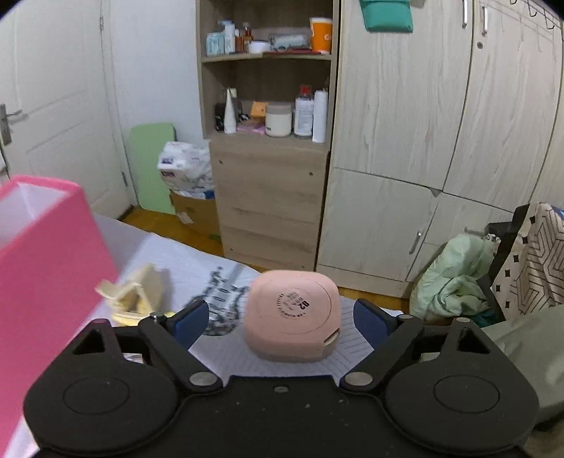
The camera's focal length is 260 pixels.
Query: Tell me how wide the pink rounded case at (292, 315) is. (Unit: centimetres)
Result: 6.7 centimetres
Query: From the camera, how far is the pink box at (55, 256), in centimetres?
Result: 14.8 centimetres
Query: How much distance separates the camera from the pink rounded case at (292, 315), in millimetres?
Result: 177 millimetres
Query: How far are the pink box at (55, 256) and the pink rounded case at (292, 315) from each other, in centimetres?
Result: 18.8 centimetres
